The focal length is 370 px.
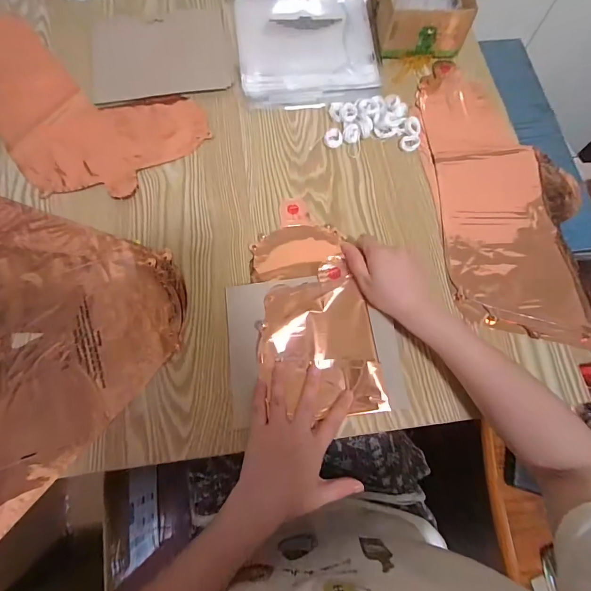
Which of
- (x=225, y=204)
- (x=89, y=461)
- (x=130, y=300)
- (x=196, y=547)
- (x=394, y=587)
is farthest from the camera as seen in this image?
(x=225, y=204)

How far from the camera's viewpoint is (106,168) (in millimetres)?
505

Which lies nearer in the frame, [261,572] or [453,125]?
[261,572]

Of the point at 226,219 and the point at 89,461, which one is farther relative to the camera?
the point at 226,219

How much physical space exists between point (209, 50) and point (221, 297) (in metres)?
0.409

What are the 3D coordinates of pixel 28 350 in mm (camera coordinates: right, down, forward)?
(-305, 63, 425)

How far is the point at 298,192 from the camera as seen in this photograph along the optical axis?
0.503 metres

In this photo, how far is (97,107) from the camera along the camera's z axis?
21.39 inches

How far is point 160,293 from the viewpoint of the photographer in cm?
44.7

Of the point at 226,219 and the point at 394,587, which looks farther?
the point at 226,219

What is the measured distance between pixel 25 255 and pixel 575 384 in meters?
0.675

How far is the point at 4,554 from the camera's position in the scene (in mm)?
874

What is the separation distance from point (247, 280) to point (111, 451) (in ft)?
0.780

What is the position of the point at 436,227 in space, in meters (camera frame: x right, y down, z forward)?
(0.185, -0.089, 0.488)

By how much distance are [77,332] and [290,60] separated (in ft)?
1.636

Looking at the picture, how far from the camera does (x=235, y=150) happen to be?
1.726ft

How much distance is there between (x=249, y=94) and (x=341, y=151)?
16.9cm

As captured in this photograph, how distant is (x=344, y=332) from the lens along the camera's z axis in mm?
425

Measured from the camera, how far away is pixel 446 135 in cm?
53.7

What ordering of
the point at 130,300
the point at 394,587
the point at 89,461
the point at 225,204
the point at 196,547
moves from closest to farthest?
the point at 394,587 → the point at 196,547 → the point at 89,461 → the point at 130,300 → the point at 225,204

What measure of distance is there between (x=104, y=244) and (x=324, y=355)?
312 millimetres

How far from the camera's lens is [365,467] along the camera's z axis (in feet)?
1.655

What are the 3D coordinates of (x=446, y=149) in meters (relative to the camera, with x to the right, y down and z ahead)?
(0.215, -0.209, 0.529)
